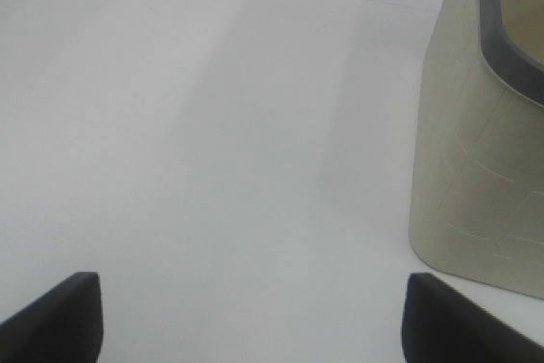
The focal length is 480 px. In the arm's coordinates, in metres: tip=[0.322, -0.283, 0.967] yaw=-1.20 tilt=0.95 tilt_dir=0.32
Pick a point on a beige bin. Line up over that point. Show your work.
Beige bin: pixel (494, 151)
Spot straight below the gripper: below the picture
Gap right in the picture ≈ 0.157 m
Gap up in the picture ≈ 0.138 m
Picture right, in the arm's axes = (cos(yaw), sin(yaw)) = (cos(-1.20), sin(-1.20)) = (0.362, -0.932)
Picture up, in the arm's axes = (-sin(yaw), cos(yaw)) = (0.932, 0.362)
Move = gap right × picture right + gap up × picture up = 0.157 × (0.362, -0.932) + 0.138 × (0.932, 0.362) = (0.185, -0.096) m
Goal = tip + move = (0.322, -0.283) + (0.185, -0.096) = (0.507, -0.379) m
Distance to move = √(0.185² + (-0.096)²) = 0.208 m
Already lined up (within 0.02 m)? 0.208 ≥ 0.02, so no
